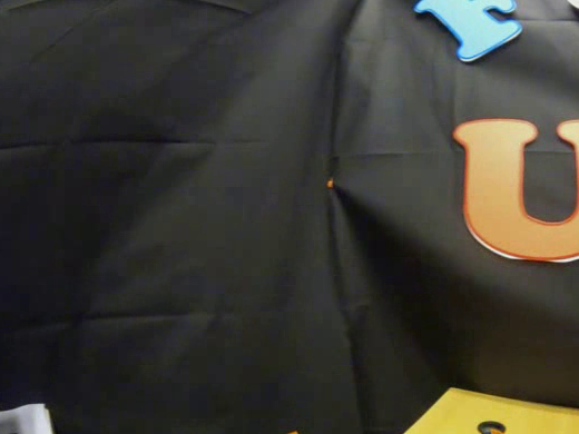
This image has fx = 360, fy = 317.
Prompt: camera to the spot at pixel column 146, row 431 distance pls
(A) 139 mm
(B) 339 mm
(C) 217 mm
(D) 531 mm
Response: D

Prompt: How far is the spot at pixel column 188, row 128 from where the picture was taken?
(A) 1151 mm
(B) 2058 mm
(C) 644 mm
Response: C

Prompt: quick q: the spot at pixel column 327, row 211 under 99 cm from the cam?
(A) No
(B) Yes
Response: B

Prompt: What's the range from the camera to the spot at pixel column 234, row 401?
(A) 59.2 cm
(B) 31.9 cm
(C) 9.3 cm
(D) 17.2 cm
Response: A

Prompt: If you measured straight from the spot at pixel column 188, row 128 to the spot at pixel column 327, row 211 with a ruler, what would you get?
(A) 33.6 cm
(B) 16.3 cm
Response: A

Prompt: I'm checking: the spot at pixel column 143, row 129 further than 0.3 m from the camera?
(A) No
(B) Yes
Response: B

